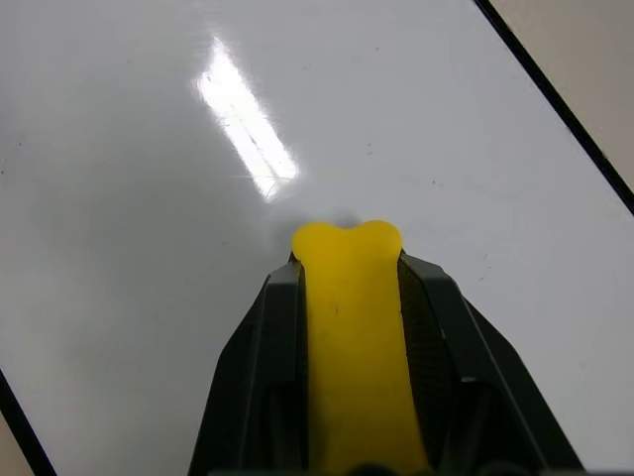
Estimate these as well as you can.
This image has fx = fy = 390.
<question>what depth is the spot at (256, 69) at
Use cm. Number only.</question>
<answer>12.1</answer>
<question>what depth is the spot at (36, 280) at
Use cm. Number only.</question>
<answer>10.2</answer>
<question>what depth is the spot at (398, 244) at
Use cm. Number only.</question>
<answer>9.8</answer>
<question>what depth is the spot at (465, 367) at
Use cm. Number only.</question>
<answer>6.2</answer>
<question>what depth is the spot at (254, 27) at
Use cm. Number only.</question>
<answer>12.2</answer>
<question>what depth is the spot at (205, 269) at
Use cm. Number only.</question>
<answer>11.0</answer>
